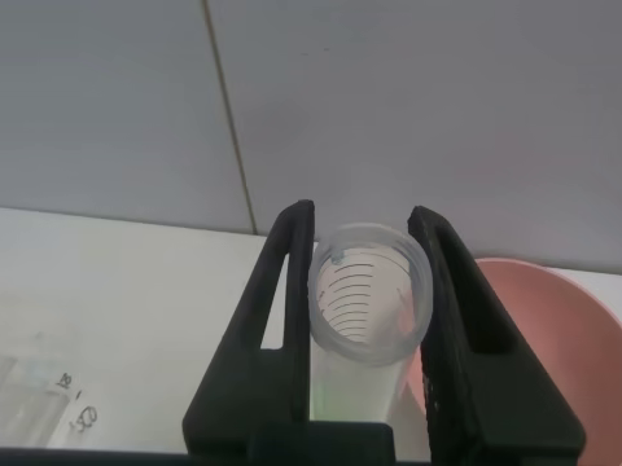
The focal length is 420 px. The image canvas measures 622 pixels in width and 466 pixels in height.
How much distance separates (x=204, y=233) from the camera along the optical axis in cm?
43.1

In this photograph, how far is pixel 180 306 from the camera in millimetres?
378

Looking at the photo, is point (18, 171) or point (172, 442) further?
point (18, 171)

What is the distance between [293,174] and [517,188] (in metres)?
0.181

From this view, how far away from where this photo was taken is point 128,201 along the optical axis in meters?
0.424

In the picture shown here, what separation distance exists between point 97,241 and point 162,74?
8.17 inches

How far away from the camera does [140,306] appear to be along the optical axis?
38.0 cm

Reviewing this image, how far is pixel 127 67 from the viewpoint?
30.7cm

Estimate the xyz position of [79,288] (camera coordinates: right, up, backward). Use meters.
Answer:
(-0.215, -0.051, -0.397)

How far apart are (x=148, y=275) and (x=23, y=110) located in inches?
6.75

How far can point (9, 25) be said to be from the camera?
298 millimetres

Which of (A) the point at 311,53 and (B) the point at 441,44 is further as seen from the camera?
(A) the point at 311,53

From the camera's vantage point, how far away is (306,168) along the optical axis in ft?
1.151

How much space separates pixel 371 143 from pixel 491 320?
0.251 m

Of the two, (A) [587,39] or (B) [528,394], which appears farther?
(A) [587,39]

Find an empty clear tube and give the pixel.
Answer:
(366, 300)

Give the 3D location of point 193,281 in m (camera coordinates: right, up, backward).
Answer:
(-0.109, -0.045, -0.394)

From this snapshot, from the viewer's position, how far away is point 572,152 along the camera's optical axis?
0.292 m
